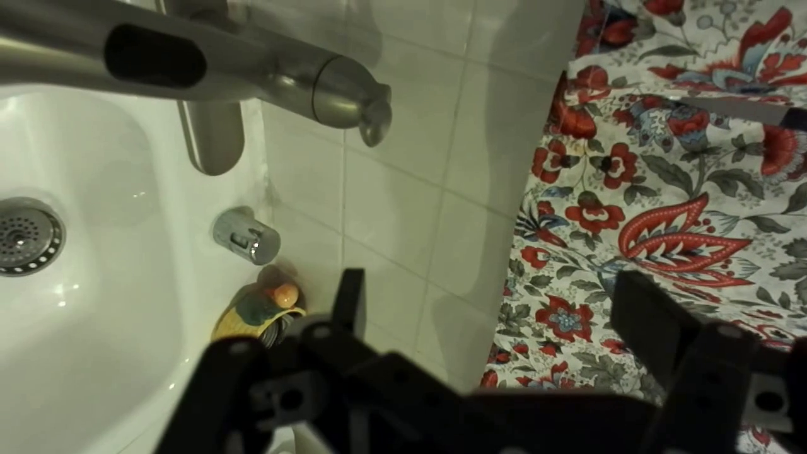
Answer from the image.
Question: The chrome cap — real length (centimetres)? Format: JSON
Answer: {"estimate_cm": 7.6}

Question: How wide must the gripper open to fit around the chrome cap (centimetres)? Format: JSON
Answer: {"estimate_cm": 4.1}

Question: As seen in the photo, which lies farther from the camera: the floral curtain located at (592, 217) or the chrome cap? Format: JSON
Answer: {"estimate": "chrome cap"}

